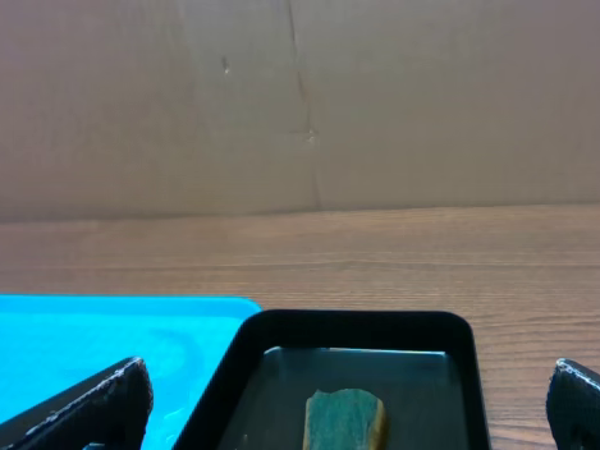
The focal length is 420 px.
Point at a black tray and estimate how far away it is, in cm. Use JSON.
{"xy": [289, 358], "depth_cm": 35.8}
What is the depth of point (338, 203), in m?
0.651
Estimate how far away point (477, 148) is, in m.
0.583
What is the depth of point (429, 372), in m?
0.329
